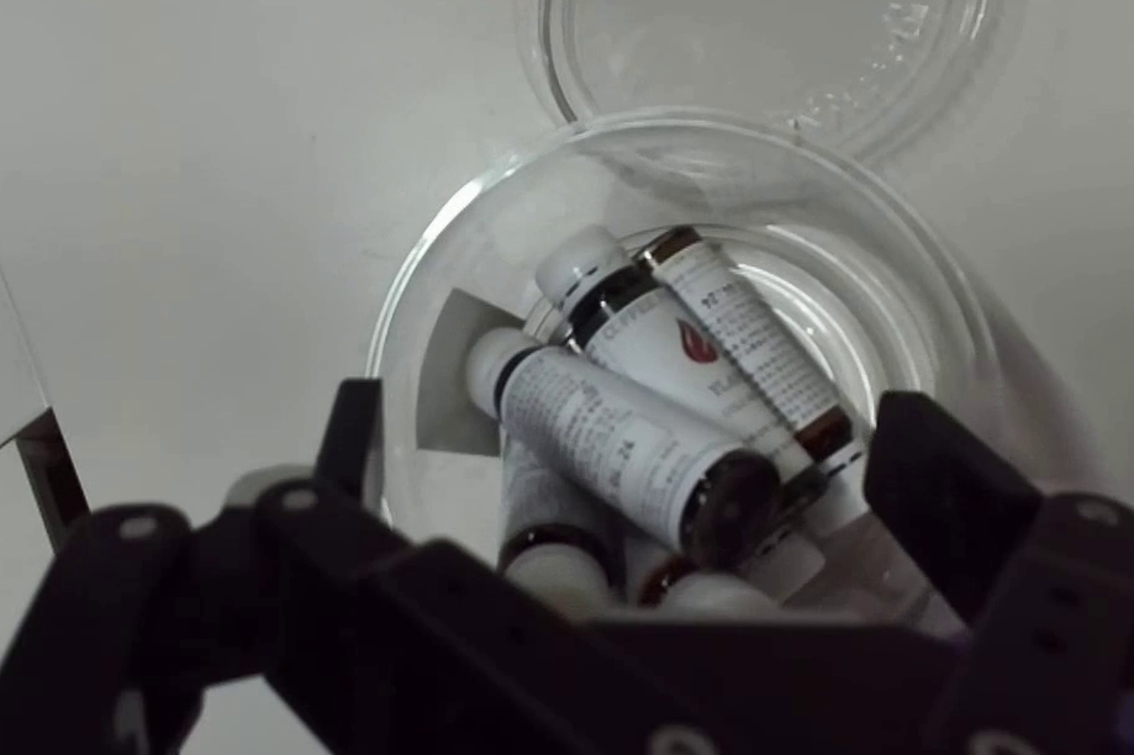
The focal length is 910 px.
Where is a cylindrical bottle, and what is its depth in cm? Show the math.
Position in the image: (639, 337)
Endpoints: (553, 252), (811, 500)
Size in pixels = √((811 − 553)² + (500 − 252)²) = 358 px
Physical size ≈ 7.9 cm
Distance from the camera = focal length × physical size / size in pixels = 910 × 7.9 / 358 = 20.1 cm
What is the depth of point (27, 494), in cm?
32.4
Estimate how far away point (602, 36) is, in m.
0.264
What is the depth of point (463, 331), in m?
0.219
